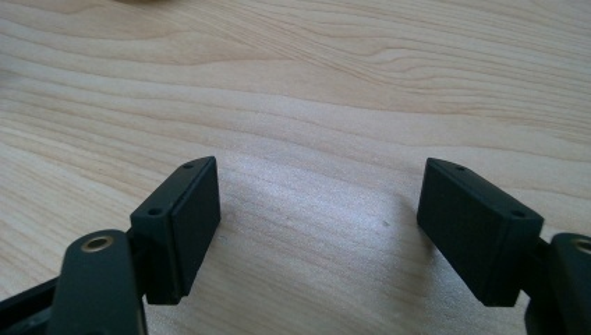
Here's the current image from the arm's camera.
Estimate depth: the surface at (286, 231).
10 cm

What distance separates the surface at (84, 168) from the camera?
11 cm

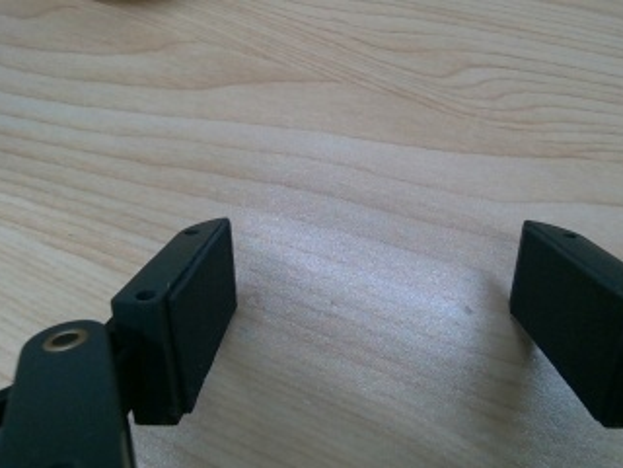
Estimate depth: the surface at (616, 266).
7 cm

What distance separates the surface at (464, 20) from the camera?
15 cm

